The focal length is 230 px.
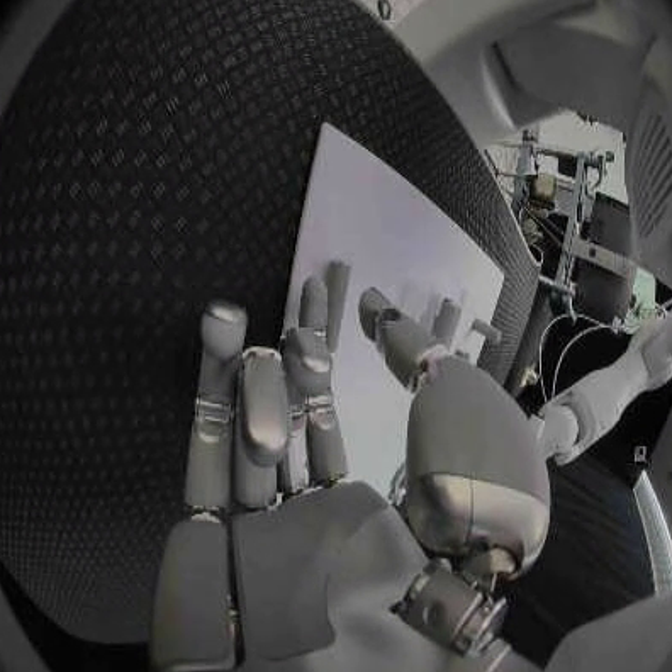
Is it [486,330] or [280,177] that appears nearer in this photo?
[280,177]

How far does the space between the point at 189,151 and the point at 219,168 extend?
0.02 meters

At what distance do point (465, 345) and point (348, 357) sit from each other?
225mm

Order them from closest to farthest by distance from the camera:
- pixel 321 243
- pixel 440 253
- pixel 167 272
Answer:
pixel 167 272
pixel 321 243
pixel 440 253

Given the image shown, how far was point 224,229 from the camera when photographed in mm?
114

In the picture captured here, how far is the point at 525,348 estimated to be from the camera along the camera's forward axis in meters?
1.15

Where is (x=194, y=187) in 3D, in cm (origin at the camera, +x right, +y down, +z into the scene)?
(-7.5, -6.3, 9.8)

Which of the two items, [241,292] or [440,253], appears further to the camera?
[440,253]

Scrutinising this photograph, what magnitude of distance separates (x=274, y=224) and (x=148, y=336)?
9.1cm

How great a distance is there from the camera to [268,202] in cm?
12.2

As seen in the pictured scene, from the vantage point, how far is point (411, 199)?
0.564ft

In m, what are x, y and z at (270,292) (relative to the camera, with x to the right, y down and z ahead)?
(-0.042, -0.022, 0.141)

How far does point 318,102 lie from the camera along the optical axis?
0.11m

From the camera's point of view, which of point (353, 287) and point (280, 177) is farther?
point (353, 287)

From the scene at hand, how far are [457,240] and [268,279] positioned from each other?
0.20 m

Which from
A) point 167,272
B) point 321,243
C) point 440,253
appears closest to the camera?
point 167,272

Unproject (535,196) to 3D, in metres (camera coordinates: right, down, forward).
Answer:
(1.184, -0.702, 0.950)

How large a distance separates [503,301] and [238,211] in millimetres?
473

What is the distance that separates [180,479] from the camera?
0.14 metres

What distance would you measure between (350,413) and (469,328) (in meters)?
0.21

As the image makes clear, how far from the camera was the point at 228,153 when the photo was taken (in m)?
0.10

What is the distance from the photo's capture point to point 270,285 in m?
0.14

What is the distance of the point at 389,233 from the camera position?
17.0cm
